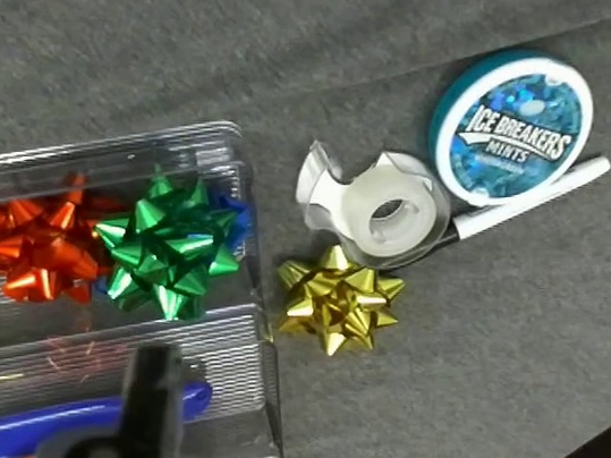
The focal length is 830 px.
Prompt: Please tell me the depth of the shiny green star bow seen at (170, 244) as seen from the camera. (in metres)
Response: 0.368 metres

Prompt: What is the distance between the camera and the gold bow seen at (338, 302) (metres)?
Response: 0.433 metres

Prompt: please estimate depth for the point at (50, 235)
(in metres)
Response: 0.368 metres

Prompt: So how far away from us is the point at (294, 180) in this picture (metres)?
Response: 0.415 metres

